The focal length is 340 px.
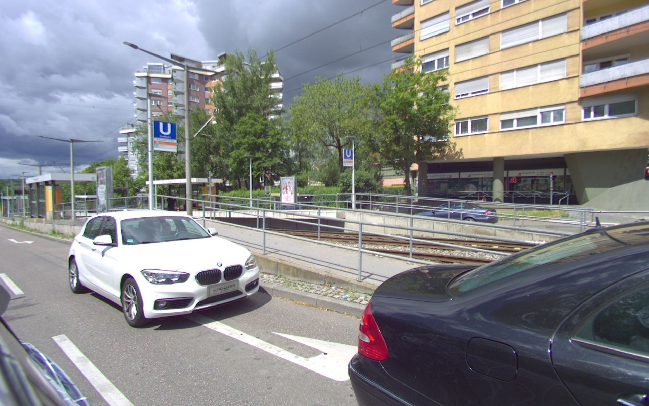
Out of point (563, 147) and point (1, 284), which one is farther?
point (563, 147)

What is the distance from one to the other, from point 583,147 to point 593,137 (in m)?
0.66

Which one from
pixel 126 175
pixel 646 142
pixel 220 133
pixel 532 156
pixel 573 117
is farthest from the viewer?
pixel 126 175

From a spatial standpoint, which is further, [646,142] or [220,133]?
[220,133]

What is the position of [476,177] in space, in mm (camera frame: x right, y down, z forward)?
(13193, -1977, 28336)

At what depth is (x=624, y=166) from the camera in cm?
2017

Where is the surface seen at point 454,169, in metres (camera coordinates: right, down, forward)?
(11.85, -2.78, 29.60)

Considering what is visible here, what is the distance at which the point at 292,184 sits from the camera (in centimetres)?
2204

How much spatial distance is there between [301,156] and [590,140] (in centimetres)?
5002

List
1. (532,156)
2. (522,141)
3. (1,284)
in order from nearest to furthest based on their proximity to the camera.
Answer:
(1,284) < (522,141) < (532,156)

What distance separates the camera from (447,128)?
25456 millimetres

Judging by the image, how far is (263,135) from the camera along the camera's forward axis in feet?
171

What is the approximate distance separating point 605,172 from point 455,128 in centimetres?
964

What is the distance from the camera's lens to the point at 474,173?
28.5 m

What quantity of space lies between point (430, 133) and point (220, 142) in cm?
3841

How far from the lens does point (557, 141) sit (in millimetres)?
21431

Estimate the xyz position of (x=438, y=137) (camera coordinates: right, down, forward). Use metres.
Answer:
(8.78, -4.59, 24.95)

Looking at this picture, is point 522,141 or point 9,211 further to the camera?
point 9,211

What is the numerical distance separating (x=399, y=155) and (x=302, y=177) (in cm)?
2967

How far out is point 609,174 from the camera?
20.7 metres

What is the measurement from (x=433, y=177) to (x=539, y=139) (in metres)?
9.68

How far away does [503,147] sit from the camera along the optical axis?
23.7m

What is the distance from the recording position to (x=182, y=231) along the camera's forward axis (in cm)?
579
